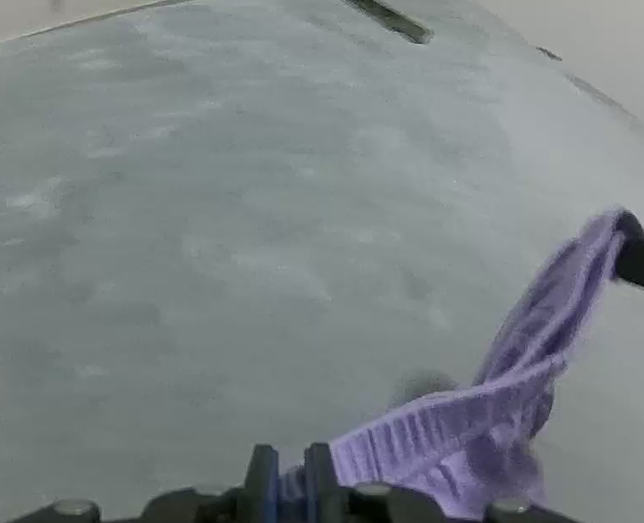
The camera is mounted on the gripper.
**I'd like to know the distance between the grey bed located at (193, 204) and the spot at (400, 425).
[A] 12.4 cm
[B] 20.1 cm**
B

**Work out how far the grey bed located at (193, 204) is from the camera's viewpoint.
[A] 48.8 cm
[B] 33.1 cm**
B

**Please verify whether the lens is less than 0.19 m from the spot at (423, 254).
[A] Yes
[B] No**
B

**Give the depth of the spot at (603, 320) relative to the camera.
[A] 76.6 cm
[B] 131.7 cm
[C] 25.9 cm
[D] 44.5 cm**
D

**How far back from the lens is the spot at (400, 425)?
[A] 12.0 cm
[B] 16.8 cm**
B

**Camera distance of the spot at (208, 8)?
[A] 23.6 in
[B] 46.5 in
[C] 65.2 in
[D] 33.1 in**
A

